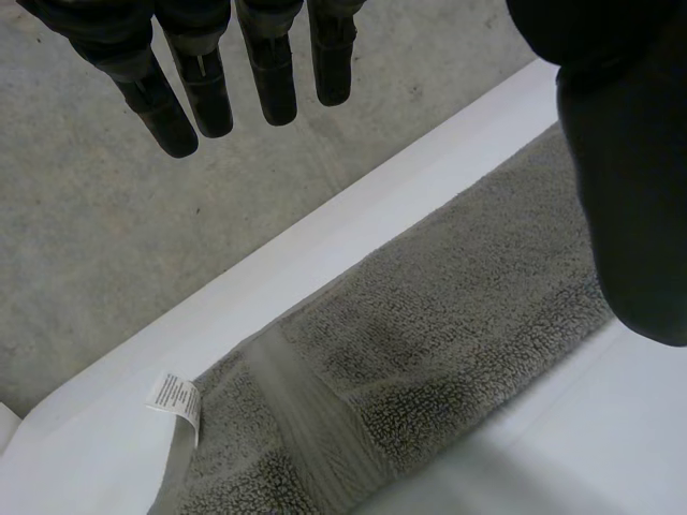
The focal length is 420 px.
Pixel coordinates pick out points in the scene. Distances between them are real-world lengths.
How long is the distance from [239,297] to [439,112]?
503 mm

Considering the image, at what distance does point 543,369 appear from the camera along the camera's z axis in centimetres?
19.4

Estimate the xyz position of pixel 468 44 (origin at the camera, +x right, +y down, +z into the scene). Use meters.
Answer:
(0.225, -0.394, 0.761)

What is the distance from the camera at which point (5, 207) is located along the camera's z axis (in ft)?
1.748

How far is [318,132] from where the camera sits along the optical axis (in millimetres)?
679

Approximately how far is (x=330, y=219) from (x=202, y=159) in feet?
0.691

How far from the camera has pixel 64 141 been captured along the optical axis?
1.788 ft

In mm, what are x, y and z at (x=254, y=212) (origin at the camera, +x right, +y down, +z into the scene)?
(-140, -75, 661)

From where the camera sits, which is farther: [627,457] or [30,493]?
[30,493]

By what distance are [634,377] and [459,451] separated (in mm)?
78

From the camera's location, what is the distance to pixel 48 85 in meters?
0.528

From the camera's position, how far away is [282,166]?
0.666 meters

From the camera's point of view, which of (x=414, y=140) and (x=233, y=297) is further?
(x=414, y=140)

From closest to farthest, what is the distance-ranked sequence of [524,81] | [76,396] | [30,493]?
[30,493], [76,396], [524,81]

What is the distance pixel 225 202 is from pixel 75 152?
0.203 m

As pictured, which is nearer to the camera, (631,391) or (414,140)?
(631,391)

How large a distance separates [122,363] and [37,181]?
26.1 centimetres

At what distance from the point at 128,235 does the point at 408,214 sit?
1.321ft

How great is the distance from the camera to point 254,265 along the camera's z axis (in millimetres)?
593

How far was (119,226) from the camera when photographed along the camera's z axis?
1.930 feet

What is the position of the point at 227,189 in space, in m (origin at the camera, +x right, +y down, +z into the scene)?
(-0.178, -0.109, 0.638)

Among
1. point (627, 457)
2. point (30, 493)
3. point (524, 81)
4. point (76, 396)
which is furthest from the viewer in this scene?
point (524, 81)

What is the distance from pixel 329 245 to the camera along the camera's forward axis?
493 mm
